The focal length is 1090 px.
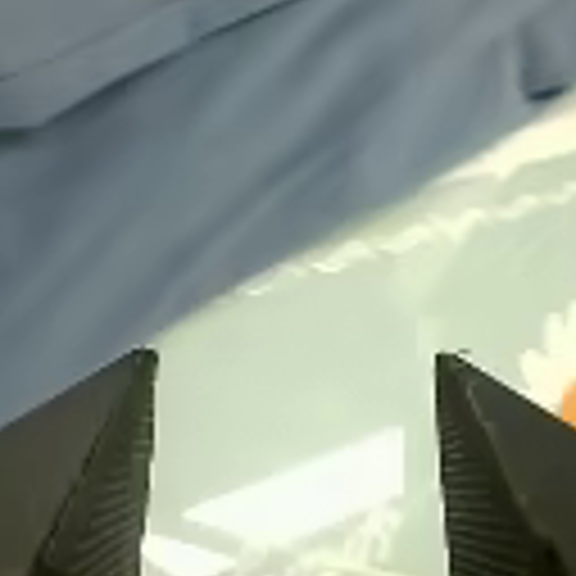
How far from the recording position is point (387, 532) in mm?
442

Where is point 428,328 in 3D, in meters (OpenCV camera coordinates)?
(0.056, 0.016, 0.437)

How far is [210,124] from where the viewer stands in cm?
34.4

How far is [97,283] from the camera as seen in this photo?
0.329 metres

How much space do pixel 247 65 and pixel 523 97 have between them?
0.147m

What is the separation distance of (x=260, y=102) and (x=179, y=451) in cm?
11.8

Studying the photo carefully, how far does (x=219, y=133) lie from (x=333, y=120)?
5.0cm

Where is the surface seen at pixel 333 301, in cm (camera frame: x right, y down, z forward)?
(1.7, 0.5, 39.9)

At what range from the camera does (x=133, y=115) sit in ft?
1.064

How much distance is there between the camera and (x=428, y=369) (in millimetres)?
441

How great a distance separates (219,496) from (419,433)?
0.101 meters

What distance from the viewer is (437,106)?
1.352ft

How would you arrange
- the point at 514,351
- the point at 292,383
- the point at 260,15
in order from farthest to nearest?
the point at 514,351 → the point at 292,383 → the point at 260,15

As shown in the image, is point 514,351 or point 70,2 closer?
point 70,2

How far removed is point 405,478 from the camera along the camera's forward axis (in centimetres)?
44.3

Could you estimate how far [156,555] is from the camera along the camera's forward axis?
0.366 meters

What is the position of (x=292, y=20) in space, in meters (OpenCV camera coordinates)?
(0.001, -0.089, 0.356)

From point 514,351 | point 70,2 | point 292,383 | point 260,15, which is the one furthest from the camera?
point 514,351

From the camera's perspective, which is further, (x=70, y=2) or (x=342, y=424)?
(x=342, y=424)

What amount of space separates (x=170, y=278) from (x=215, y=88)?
62 millimetres

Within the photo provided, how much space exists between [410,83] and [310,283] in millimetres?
84

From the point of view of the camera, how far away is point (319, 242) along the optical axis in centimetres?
38.9
